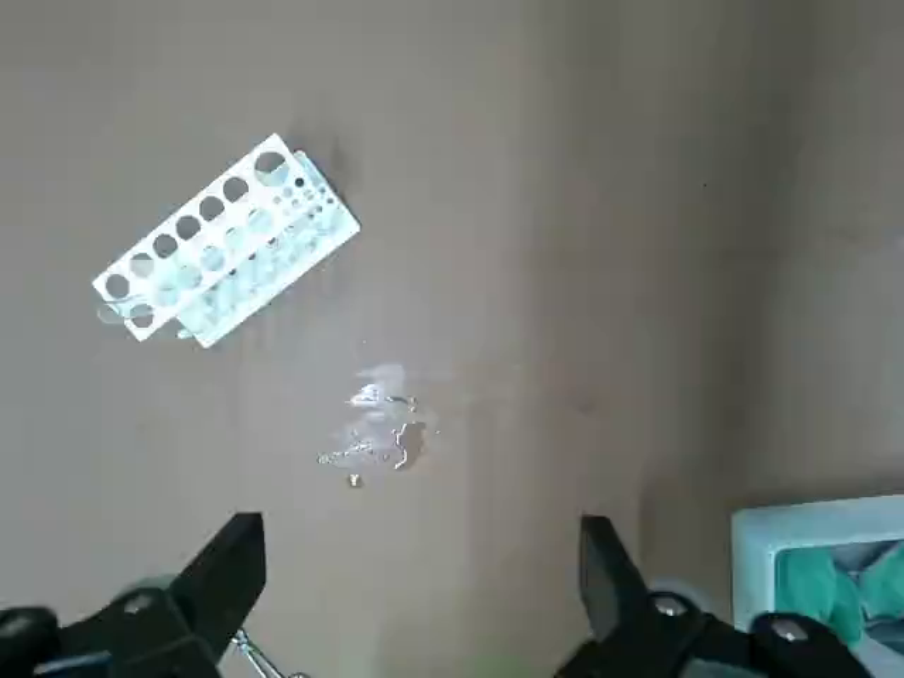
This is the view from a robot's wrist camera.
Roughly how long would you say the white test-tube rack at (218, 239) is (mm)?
240 millimetres
